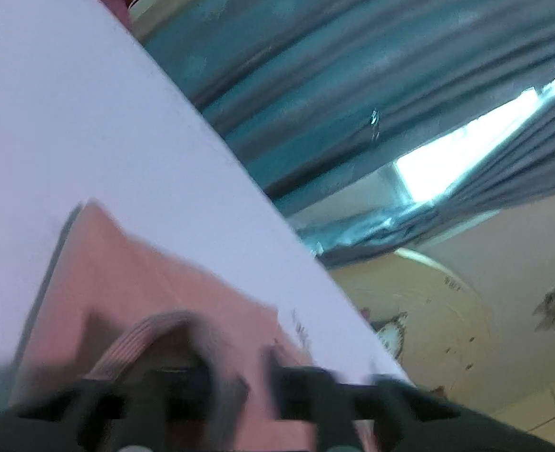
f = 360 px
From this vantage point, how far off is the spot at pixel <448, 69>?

42.0 inches from the camera.

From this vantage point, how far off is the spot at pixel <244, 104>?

45.7 inches from the camera.

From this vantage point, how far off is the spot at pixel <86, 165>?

7.9 inches from the camera.

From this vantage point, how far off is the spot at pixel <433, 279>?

60.9 inches from the camera.

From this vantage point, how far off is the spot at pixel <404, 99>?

44.2 inches from the camera.

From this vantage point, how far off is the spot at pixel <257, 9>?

38.9 inches from the camera.

